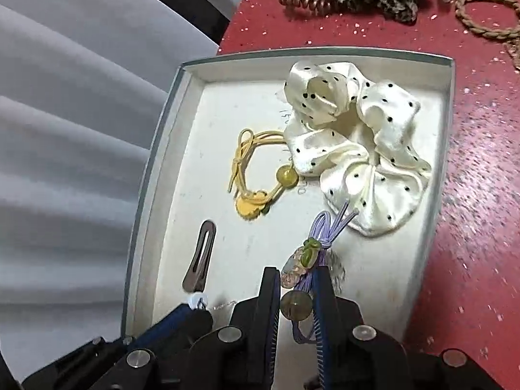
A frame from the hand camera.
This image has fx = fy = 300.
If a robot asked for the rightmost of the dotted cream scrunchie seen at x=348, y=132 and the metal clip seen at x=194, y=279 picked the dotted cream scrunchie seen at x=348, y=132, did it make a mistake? no
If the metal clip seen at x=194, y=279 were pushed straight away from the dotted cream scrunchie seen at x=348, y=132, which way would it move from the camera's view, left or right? left
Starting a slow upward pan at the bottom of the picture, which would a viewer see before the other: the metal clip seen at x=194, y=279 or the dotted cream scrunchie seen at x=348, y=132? the metal clip
